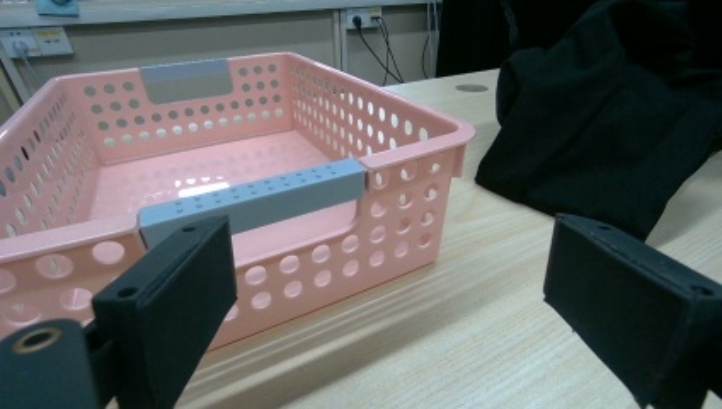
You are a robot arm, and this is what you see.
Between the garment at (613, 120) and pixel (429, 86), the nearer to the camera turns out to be the garment at (613, 120).
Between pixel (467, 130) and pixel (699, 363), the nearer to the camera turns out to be pixel (699, 363).
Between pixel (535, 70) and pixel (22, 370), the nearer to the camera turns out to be pixel (22, 370).
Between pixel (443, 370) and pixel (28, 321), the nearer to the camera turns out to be pixel (28, 321).
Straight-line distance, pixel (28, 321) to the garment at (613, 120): 32.8 cm.
